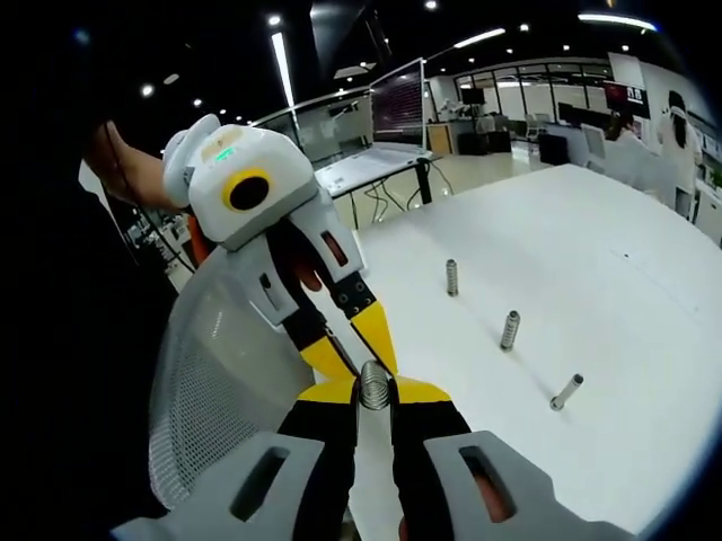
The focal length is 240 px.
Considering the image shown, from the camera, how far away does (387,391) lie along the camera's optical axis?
0.11 metres

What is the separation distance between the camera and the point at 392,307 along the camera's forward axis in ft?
1.16

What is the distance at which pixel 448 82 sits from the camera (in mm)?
4169

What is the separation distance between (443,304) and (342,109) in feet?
20.54

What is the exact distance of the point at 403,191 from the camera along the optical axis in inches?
117.75

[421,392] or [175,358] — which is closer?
[421,392]

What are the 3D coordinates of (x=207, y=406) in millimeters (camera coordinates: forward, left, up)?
(164, 157, -126)

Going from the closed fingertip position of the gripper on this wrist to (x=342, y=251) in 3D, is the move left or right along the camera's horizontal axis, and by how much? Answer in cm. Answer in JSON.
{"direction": "left", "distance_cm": 2.1}

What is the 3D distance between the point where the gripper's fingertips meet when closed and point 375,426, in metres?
0.13

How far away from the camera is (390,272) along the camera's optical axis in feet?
1.40

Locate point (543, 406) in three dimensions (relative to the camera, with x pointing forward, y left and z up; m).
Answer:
(0.169, -0.177, -0.134)

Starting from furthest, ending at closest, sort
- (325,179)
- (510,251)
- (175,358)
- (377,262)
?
(325,179)
(377,262)
(510,251)
(175,358)

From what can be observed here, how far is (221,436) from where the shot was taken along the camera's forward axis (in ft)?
0.49

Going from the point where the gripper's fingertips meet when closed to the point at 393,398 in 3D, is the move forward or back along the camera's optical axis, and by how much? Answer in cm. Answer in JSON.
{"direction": "back", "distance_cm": 2.8}

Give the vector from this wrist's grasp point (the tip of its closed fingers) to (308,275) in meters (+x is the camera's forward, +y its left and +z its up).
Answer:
(0.052, 0.051, 0.062)

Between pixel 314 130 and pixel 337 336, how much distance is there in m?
6.24

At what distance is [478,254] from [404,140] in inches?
14.12

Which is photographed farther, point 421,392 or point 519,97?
point 519,97

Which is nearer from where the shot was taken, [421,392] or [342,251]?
[421,392]

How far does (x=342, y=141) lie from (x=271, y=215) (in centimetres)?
620.3

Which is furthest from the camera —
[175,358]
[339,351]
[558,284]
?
[558,284]

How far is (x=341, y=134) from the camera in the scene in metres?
5.25

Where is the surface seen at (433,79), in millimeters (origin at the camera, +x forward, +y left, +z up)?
(4222, -1549, 4794)

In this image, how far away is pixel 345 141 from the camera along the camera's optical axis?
209.69 inches

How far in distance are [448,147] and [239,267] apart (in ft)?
17.23

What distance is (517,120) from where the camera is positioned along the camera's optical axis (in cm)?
373.1

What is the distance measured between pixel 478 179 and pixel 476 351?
3237mm
